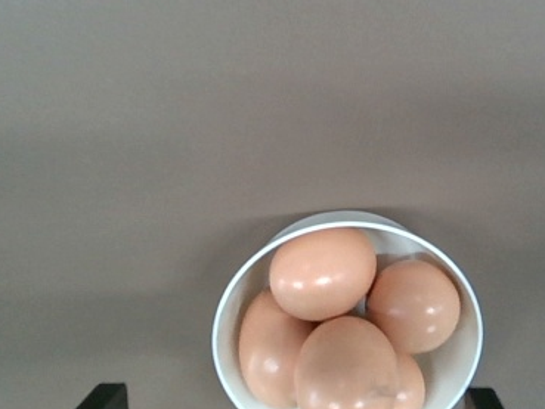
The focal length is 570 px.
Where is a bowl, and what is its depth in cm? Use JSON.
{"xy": [448, 366], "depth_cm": 26.7}
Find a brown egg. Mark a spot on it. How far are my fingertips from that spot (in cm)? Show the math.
Where the fingertips would meet: pixel (301, 399), depth ~ 16.4 cm
Brown egg: pixel (346, 366), depth ~ 22.2 cm
Forward = object depth - fingertip depth = 22.2 - 16.4 = 5.8 cm
Right of the fingertips ~ 1.4 cm
Down from the fingertips ~ 0.9 cm
Distance = sqrt(forward**2 + right**2 + down**2) = sqrt(5.8**2 + 1.4**2 + 0.9**2) = 6.0 cm
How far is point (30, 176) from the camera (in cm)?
26.8
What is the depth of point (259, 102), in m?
0.261
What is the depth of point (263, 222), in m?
0.280
